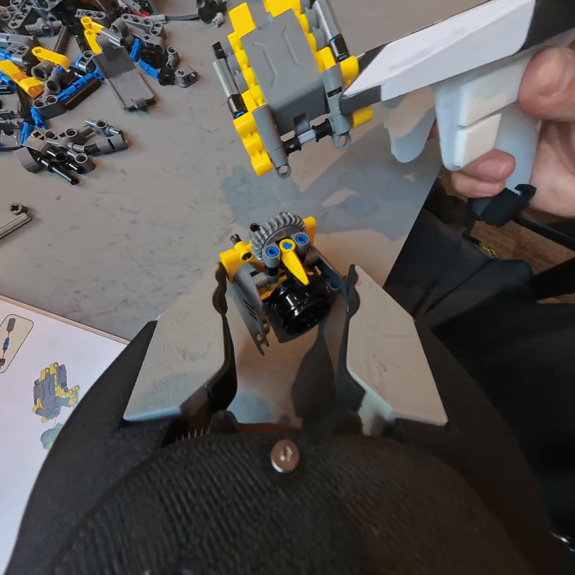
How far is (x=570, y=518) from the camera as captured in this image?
0.113 meters

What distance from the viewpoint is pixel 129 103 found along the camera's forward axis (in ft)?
0.569

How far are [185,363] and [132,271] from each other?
10.6cm

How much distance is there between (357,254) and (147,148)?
0.165m

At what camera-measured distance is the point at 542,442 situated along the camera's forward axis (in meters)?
0.132

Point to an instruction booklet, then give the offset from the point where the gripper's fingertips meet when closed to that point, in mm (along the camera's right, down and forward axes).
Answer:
(46, 373), offset (-130, 62, -21)

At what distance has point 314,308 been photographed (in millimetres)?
129

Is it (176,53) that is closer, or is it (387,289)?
(176,53)

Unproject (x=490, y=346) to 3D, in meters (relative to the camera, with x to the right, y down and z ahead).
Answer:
(0.155, 0.045, 0.185)

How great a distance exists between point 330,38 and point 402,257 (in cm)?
22.3

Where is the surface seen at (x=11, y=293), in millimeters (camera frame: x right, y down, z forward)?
(-160, 4, 140)

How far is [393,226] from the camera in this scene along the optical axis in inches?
6.91

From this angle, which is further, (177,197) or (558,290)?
(558,290)

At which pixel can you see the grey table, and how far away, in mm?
[140, 233], 156 mm

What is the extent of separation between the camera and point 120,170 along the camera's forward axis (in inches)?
6.49

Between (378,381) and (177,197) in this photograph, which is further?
(177,197)

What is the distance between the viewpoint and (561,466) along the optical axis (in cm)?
12.3

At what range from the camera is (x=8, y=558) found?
0.365 ft

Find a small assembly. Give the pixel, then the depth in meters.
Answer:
[280, 280], 0.126 meters

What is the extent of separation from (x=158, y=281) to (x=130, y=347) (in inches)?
3.17
